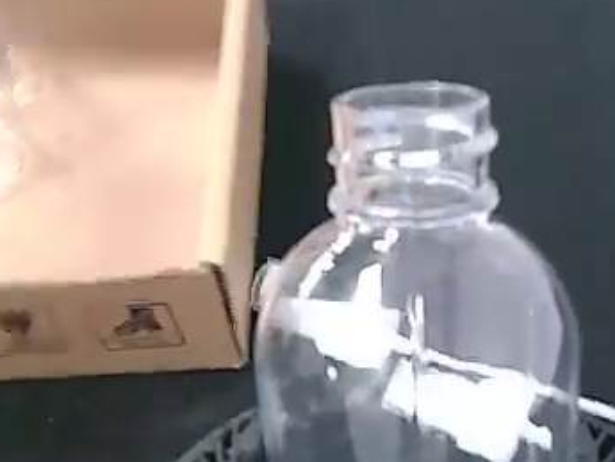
Of the two, the spot at (145, 373) and the spot at (29, 166), which one is farther back?
the spot at (29, 166)
How far into the scene is the spot at (302, 202), counting from the camera? No need to be exact.
approximately 278 millimetres
What depth does the camera see the spot at (580, 272) at? No need to be exact.
approximately 248 millimetres
How far is the spot at (145, 373) located from the spot at (494, 63)? No need to be exact.
approximately 169 millimetres
How far is the spot at (494, 63) from me, looking through this camera? No need to be exact.
approximately 304 millimetres
Quick one: depth of the spot at (344, 81)? No need to be exact.
approximately 307 millimetres
Now find how far the spot at (29, 166) is from the spot at (344, 81). No need to be exact.
approximately 116 millimetres
What distance separates the spot at (70, 129) from the camera? No need to be exact.
approximately 309 millimetres
